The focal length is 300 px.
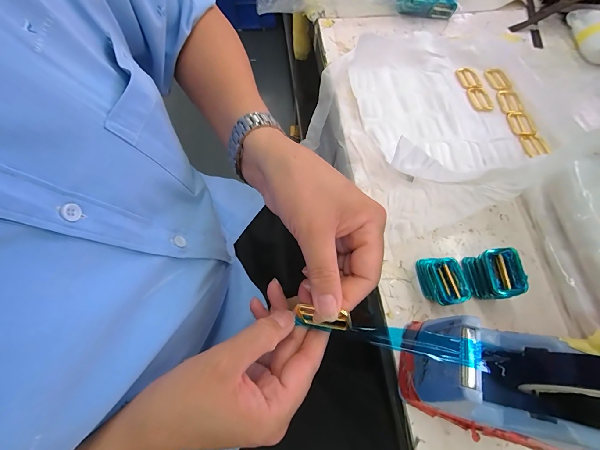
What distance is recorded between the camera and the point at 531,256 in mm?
337

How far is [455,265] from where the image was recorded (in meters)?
0.301

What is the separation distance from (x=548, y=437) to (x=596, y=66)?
59.8cm

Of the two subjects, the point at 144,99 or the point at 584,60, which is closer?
the point at 144,99

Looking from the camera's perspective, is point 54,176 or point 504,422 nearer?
point 54,176

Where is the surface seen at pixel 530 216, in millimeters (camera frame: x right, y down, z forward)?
(274, -11, 354)

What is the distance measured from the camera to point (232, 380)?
198 mm

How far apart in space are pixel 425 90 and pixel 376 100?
8.2 cm

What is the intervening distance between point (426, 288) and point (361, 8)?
52.6cm

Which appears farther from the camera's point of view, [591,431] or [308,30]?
[308,30]

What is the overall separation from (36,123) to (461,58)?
55.3 centimetres

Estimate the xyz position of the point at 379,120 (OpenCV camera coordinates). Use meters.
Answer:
(0.111, -0.146, 0.420)

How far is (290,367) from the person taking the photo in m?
0.223

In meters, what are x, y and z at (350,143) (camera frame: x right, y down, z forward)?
(0.069, -0.110, 0.405)

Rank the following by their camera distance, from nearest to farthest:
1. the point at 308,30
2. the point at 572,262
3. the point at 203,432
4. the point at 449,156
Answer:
the point at 203,432 → the point at 572,262 → the point at 449,156 → the point at 308,30

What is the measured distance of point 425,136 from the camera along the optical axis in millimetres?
403

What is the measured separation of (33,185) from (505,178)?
1.394 feet

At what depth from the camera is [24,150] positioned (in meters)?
0.154

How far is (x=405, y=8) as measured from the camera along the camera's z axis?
0.532 m

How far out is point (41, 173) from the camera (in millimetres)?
163

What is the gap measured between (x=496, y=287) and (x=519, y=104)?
317mm

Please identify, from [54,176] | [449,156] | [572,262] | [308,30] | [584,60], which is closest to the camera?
[54,176]

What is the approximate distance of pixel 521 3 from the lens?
57.2cm
